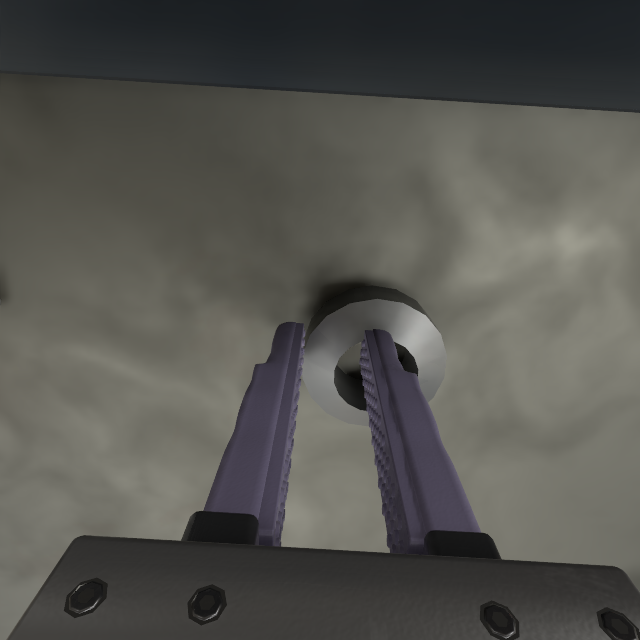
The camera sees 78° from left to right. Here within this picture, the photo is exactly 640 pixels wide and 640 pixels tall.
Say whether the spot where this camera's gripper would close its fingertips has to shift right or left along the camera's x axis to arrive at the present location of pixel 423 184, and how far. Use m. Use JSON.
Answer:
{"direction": "right", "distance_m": 0.037}

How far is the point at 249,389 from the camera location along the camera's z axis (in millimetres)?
115

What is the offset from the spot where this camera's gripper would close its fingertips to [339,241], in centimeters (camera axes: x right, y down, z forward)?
(0.3, -4.4, 0.3)

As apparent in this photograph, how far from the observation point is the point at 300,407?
20.5cm

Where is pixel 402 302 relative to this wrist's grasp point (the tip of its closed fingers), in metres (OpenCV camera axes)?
(0.029, -0.017, -0.005)

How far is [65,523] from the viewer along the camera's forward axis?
0.782 ft

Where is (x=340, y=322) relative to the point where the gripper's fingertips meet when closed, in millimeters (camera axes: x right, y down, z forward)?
(3, -9, -4)

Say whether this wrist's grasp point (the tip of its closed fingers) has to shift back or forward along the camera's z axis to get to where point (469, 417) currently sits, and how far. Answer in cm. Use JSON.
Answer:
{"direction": "forward", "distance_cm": 3.8}

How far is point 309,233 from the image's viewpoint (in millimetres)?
170

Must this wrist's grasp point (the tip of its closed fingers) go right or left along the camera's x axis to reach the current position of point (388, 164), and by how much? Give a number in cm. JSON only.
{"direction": "right", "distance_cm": 2.2}

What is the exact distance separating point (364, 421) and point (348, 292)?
2.36 inches

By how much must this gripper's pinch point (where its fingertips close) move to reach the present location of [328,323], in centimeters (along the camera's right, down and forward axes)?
(-0.2, -0.8, -0.3)

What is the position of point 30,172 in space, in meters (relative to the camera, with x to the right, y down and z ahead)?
(-0.118, -0.060, 0.161)

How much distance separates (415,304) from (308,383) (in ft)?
0.19

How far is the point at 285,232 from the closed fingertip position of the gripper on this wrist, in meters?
0.05

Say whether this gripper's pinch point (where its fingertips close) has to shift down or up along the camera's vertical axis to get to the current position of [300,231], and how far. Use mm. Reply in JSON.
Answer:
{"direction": "up", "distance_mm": 48}

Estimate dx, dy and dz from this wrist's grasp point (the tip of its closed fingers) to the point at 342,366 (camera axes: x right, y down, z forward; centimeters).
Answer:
(0.6, 1.3, 2.7)

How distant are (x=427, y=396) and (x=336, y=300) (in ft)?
0.19

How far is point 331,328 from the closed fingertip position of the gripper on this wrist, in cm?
0.7

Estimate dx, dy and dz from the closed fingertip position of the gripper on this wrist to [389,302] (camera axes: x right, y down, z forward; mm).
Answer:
(23, -17, -6)
